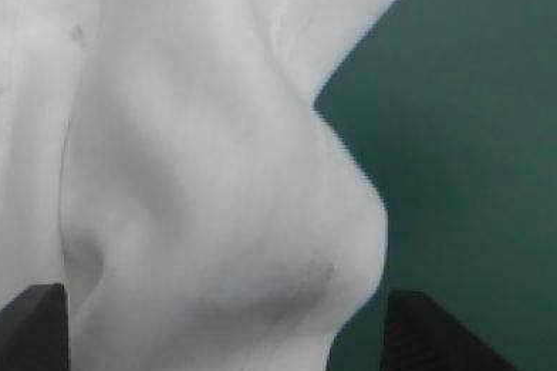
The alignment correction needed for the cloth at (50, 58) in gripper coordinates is 3.5 cm left and 4.1 cm up.
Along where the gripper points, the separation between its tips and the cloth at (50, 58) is 3.7 cm.
